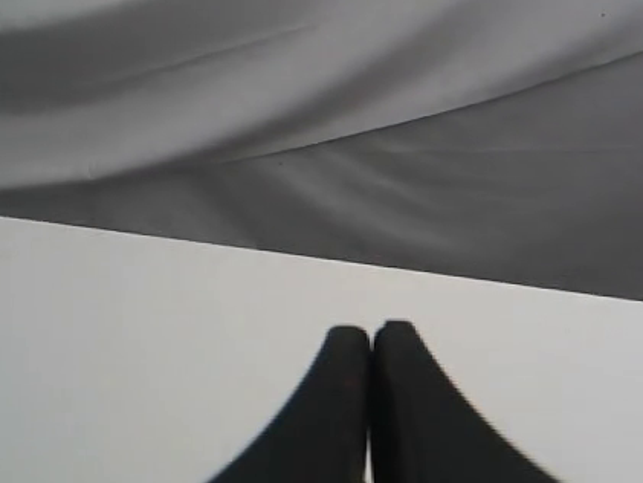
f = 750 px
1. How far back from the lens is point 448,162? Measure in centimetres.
123.4 centimeters
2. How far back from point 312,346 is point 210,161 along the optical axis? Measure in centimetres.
60.8 centimeters
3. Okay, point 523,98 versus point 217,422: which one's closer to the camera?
Point 217,422
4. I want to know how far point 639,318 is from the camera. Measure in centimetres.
68.0 centimeters
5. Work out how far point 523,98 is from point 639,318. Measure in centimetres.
54.6 centimeters
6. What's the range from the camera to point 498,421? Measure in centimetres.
59.7 centimeters
